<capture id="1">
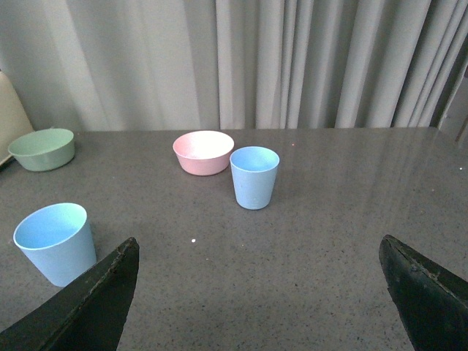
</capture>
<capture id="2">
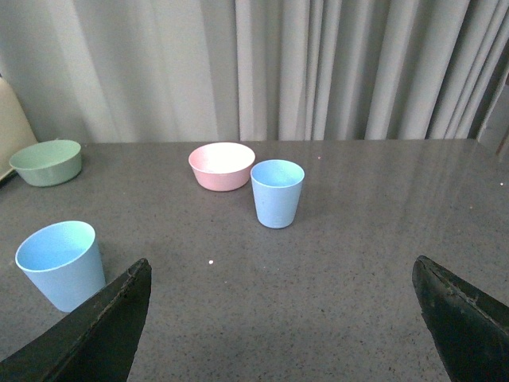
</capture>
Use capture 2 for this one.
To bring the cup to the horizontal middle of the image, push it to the right.
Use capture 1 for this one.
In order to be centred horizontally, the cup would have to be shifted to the right.
